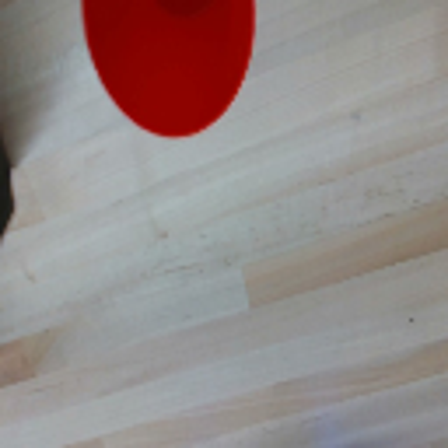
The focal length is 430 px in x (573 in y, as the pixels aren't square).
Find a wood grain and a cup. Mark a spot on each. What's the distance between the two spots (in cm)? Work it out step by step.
Wood grain: pixel (246, 299), depth ~ 35.7 cm
Cup: pixel (169, 61), depth ~ 22.4 cm
Gap across the image ~ 11.9 cm
Depth gap = 35.7 - 22.4 = 13.3 cm
Distance = sqrt(gap across the image**2 + depth gap**2) = sqrt(11.9**2 + 13.3**2) = 17.8 cm
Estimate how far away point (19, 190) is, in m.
0.312
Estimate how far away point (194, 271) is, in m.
0.345
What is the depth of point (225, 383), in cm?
39.8
